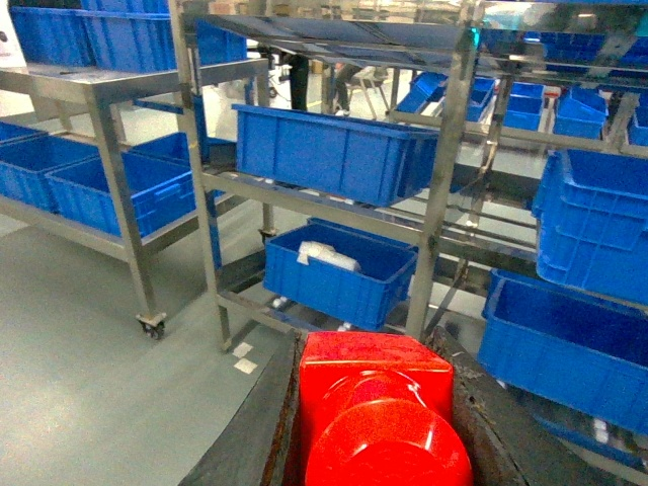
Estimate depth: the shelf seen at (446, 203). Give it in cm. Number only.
81.2
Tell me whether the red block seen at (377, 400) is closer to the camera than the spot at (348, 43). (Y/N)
Y
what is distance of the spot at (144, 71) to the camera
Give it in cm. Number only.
132.5
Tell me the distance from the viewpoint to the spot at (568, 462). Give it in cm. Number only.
6.2
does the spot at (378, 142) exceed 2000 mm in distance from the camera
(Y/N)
N
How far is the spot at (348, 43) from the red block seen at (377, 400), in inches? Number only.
42.9
